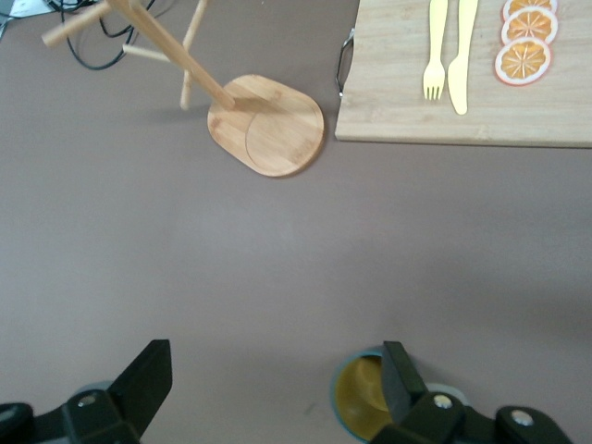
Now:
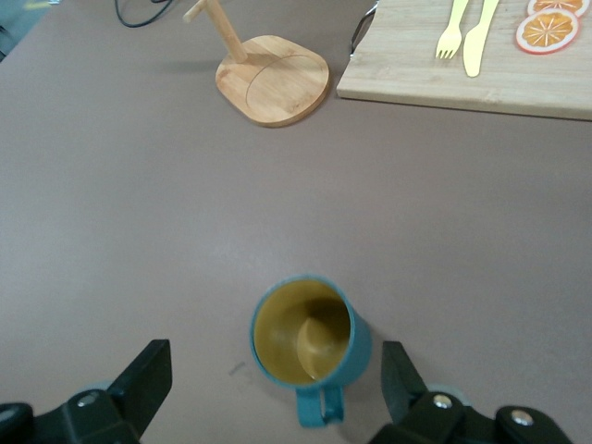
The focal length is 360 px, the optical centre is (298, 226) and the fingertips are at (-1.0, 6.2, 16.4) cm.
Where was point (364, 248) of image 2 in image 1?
[395, 288]
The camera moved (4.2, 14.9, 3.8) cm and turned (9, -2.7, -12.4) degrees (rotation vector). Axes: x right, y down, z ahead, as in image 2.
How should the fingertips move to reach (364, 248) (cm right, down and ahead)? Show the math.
Match in image 1: (395, 288)
Lens distortion: small
Without the rotation = (395, 288) rotated by (-9, 2.7, 12.4) degrees = (395, 372)
Parallax in y = 372 - 248 = 124 px
Pixels from centre = 372 - 226 = 146 px
Depth = (focal length * move down - pixels from centre * move ahead) / parallax = (360 * 14.9 - 146 * 3.8) / 124 = (5364 - 554.8) / 124 = 4809.2 / 124 = 38.8 cm
Right of the camera = (x - centre x) * depth / focal length = (364 - 298) * 38.8 / 360 = 7.1 cm
Down from the camera = (y - centre y) * depth / focal length = (248 - 226) * 38.8 / 360 = 2.4 cm
Offset = (right, down, depth) - fingertips = (7.1, 2.4, 38.8) - (-1.0, 6.2, 16.4) = (8.1, -3.8, 22.4) cm
Is that point where the fingertips would close? no
